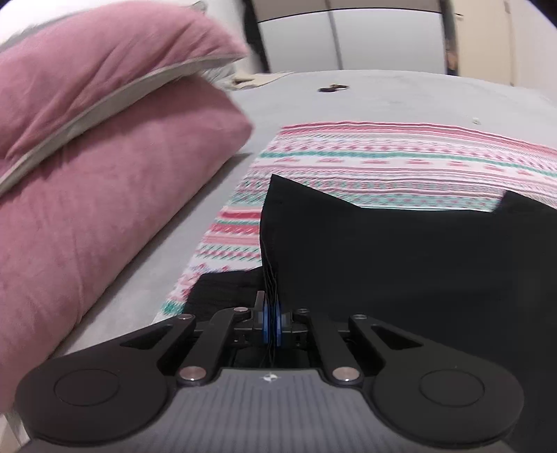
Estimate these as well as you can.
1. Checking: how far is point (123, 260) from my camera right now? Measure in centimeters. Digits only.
25.8
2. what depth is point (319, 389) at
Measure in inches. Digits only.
2.1
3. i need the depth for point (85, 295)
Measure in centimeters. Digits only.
21.8
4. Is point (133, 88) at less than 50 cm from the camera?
yes
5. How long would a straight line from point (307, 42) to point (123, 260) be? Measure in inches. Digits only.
79.7
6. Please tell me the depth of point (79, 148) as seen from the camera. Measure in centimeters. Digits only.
21.4
